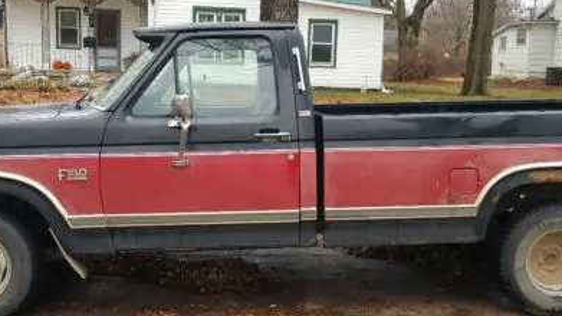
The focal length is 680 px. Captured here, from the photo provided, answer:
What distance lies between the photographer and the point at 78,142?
4169 millimetres

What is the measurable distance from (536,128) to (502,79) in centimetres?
3168

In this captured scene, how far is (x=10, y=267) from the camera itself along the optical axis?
434 cm

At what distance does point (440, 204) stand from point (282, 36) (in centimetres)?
148

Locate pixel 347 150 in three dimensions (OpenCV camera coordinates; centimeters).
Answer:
(41, -5, 424)

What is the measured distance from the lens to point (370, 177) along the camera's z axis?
4278mm

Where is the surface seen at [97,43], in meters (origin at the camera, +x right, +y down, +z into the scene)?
(-6.29, -3.90, 23.05)

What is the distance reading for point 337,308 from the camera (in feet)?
15.5

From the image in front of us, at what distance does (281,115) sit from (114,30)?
67.1 feet

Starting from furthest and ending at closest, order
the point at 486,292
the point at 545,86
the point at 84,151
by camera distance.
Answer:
1. the point at 545,86
2. the point at 486,292
3. the point at 84,151

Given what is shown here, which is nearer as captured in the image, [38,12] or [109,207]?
[109,207]

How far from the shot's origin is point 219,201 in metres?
4.25

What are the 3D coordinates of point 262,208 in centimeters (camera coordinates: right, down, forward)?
(-12, 32, 429)

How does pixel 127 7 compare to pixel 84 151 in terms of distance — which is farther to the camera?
pixel 127 7

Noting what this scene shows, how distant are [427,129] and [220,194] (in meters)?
1.35

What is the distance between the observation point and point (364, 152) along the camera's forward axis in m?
4.25

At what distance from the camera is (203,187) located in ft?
13.9

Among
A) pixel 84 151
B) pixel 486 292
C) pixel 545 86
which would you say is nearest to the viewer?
pixel 84 151

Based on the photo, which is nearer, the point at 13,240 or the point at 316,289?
the point at 13,240

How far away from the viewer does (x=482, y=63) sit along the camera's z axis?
19739mm

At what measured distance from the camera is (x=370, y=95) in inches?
795

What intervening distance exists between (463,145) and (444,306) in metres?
1.23

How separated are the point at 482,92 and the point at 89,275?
54.9 feet
